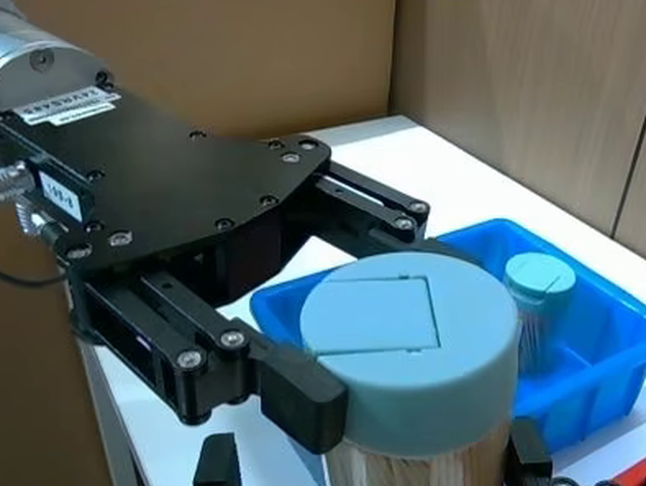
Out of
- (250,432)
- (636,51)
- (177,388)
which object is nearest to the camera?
(177,388)

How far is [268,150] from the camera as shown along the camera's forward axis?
0.197 metres

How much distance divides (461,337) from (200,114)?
704 mm

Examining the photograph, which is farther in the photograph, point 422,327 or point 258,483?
point 258,483

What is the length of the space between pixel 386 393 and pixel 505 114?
2.198 feet

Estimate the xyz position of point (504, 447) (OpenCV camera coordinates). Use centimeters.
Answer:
(4.3, 4.8, 15.0)

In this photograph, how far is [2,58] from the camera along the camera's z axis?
203mm

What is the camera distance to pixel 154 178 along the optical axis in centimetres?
18.1

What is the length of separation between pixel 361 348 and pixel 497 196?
627mm

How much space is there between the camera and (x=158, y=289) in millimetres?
151

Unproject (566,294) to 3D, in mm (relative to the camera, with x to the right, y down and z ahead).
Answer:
(167, 35, 433)

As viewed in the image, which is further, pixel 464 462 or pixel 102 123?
pixel 102 123

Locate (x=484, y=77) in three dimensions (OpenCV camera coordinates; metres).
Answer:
(0.191, -0.195, 0.755)

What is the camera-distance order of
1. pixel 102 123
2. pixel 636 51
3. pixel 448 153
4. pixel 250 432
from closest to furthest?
pixel 102 123 → pixel 250 432 → pixel 636 51 → pixel 448 153

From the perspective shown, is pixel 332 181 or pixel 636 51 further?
pixel 636 51

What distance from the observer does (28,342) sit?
0.810m

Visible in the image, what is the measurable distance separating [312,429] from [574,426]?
337 mm

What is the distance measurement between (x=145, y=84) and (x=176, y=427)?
443 millimetres

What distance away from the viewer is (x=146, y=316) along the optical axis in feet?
0.475

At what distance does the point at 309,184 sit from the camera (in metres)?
0.191

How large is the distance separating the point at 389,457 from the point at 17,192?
0.444ft

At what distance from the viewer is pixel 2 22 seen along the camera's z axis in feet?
0.736

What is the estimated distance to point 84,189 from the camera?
0.180 meters
